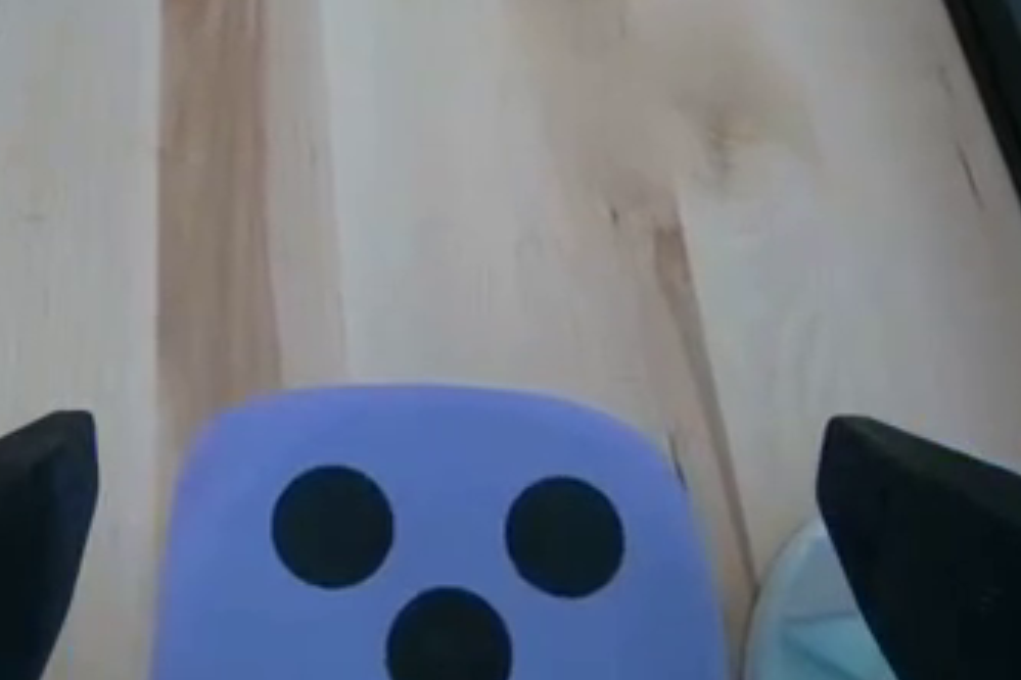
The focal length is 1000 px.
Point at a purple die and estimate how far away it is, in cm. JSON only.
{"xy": [443, 617], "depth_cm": 13.6}
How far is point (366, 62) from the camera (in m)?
0.269
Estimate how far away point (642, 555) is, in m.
0.141
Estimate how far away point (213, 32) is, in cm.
26.9
